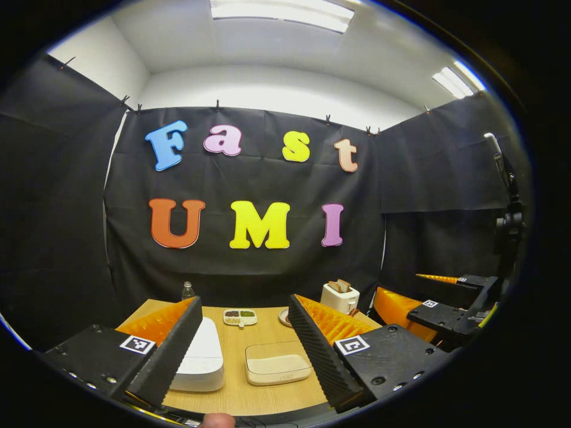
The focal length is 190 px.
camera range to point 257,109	1.089 meters
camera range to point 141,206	0.820 meters
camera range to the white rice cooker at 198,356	0.290 meters
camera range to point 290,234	1.068 meters
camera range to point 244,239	0.999 meters
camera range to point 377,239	1.151 meters
